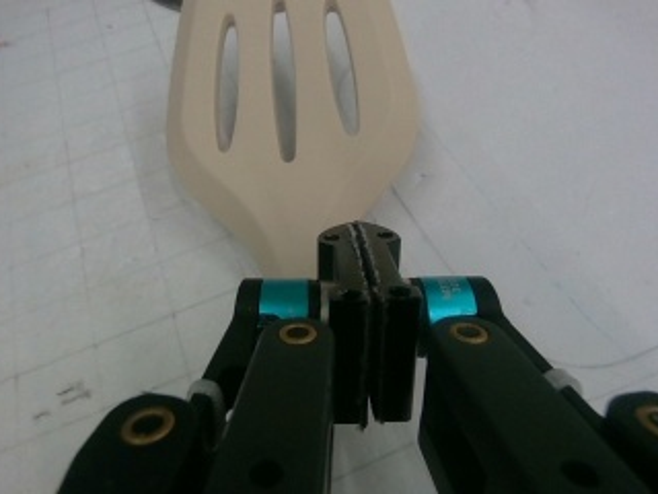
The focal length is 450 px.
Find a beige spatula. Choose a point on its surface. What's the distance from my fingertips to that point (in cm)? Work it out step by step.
Where the fingertips would meet: at (343, 280), depth ≈ 11.2 cm
Beige spatula: at (280, 188), depth ≈ 12.4 cm
Forward = object depth - fingertip depth = 12.4 - 11.2 = 1.2 cm
Right of the fingertips ≈ -1.6 cm
Down from the fingertips ≈ -2.5 cm
Distance = √(forward² + right² + down²) = √(1.2² + (-1.6)² + (-2.5)²) = 3.2 cm
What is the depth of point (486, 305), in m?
0.076
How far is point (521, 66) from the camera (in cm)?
16.8
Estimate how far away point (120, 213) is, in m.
0.151
